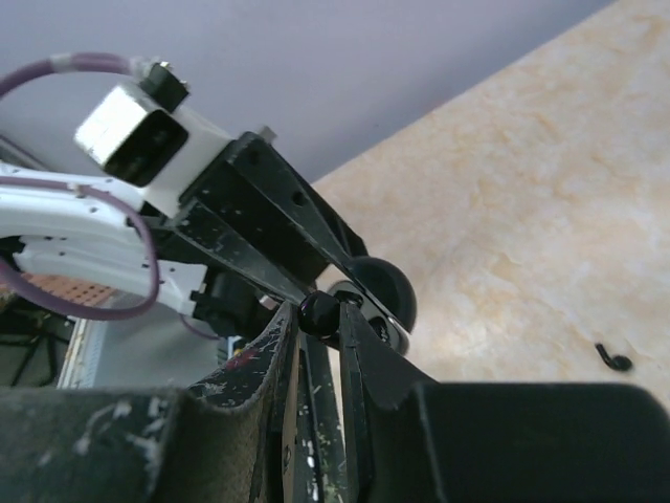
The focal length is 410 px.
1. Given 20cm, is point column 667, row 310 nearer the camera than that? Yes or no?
no
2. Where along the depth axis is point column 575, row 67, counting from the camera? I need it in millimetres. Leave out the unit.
561
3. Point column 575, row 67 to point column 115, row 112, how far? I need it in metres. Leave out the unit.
0.604
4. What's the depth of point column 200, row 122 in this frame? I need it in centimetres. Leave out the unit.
22.8
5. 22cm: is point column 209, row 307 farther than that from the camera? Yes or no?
yes
